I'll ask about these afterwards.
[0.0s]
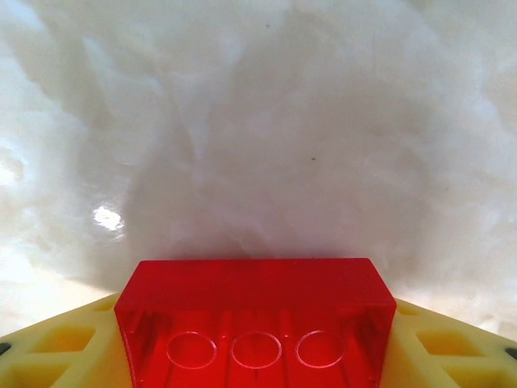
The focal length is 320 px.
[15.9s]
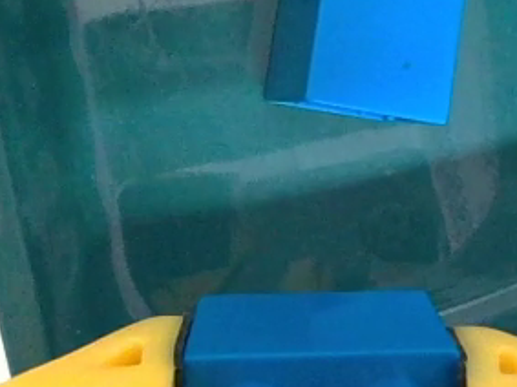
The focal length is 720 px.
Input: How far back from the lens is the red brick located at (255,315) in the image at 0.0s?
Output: 74 mm
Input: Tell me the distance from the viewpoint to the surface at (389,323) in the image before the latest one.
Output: 75 mm
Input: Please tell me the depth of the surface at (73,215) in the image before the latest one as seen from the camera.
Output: 91 mm
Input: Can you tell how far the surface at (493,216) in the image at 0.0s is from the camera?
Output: 91 mm
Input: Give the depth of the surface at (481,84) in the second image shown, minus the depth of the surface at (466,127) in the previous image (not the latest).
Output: 100 mm
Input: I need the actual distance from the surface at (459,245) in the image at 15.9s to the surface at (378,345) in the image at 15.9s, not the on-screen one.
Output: 114 mm
